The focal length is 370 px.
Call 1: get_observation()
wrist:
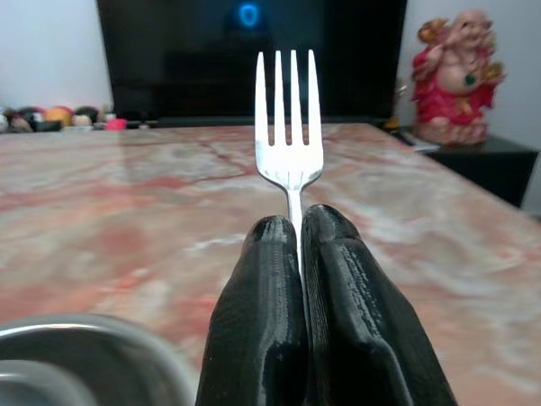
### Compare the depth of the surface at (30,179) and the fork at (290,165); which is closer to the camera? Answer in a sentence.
That's the fork at (290,165).

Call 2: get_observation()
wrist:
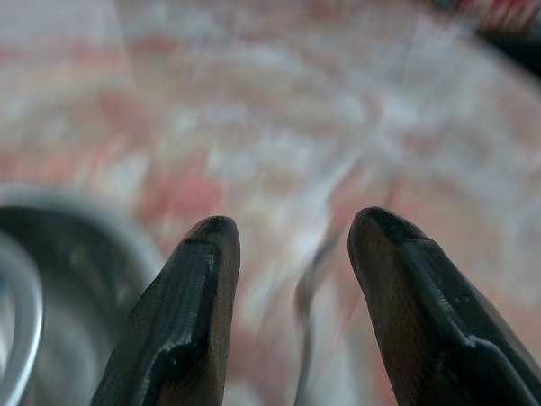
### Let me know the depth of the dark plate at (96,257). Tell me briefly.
Depth: 5.7 in.

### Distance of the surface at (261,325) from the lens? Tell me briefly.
Approximately 6.8 in.

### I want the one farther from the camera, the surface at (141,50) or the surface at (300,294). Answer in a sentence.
The surface at (141,50) is farther.

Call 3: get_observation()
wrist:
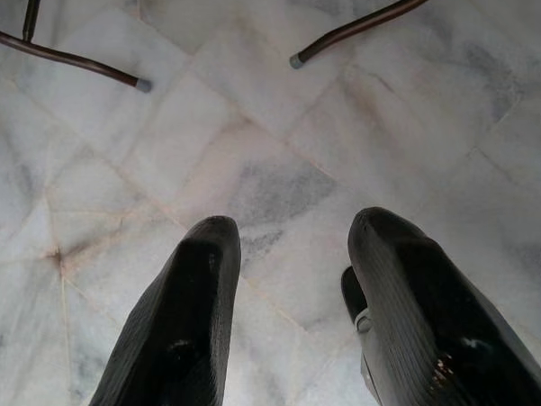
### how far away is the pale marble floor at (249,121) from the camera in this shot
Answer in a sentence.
The pale marble floor at (249,121) sits about 29.5 in away.

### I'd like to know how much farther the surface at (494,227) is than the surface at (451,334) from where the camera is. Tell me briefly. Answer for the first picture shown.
5.5 in more distance.

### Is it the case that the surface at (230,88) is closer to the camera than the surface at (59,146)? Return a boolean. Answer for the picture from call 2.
false

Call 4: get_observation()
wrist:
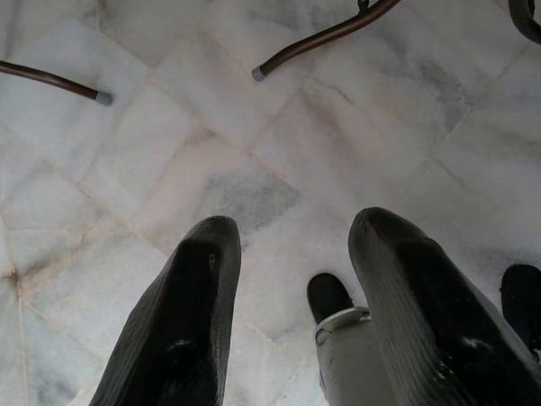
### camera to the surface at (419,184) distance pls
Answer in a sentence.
The camera is 26.9 in from the surface at (419,184).

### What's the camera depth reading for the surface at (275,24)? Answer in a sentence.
It's roughly 30.4 in from the lens.

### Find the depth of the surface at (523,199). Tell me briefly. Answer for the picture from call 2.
Roughly 9.8 in.

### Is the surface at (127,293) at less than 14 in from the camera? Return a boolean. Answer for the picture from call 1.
true

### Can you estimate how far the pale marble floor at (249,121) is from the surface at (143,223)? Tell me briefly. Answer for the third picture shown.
~12.0 in

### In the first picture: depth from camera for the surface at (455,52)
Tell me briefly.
Depth: 50.9 in.

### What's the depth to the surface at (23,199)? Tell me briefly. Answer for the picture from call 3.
Depth: 32.6 in.

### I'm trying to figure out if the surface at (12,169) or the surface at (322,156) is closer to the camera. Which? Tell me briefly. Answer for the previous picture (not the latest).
the surface at (322,156)

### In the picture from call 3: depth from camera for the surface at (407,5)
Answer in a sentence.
The surface at (407,5) sits about 22.5 in away.

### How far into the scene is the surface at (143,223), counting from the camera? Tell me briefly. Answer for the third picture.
Roughly 29.7 in from the viewpoint.

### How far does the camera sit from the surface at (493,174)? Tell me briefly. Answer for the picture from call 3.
Somewhere near 25.6 in.

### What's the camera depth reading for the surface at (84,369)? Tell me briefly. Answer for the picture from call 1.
6.7 in from the camera.

